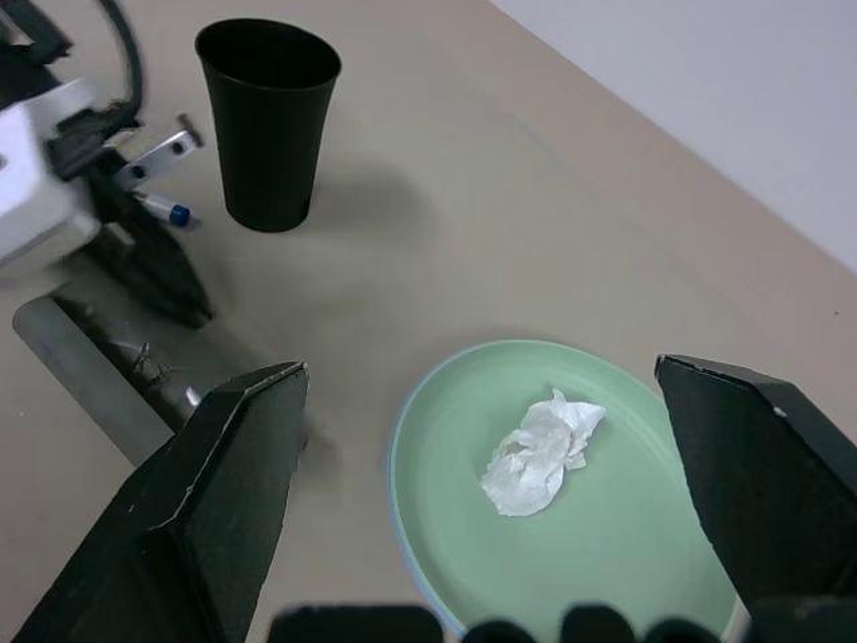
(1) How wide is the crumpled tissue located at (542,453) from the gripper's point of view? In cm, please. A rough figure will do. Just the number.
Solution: 3
